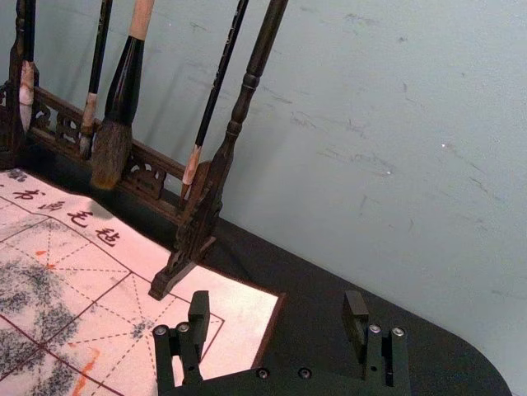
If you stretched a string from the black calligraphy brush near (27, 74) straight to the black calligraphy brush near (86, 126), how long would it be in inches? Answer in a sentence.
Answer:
The actual distance between the black calligraphy brush near (27, 74) and the black calligraphy brush near (86, 126) is close to 3 inches.
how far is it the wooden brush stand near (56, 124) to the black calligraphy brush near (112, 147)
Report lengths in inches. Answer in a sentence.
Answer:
The estimated distance from the black calligraphy brush near (112, 147) to the wooden brush stand near (56, 124) is 4 inches.
